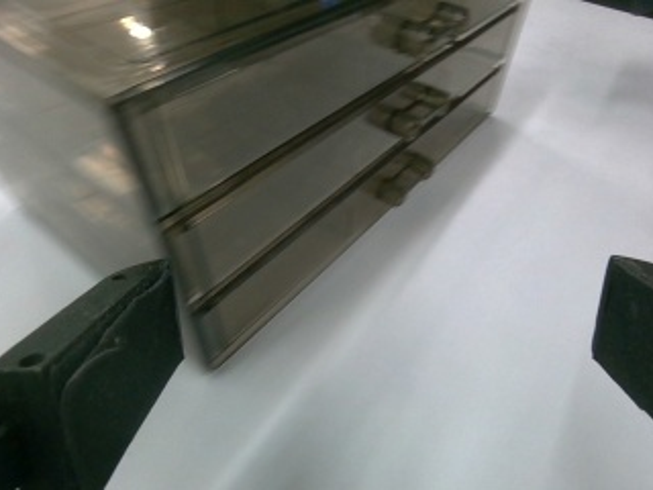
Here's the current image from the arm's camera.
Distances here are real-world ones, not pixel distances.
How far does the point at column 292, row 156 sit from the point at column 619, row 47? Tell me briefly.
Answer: 37.6 centimetres
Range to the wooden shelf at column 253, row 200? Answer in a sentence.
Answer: I can't answer that: there isn't a wooden shelf in the photo.
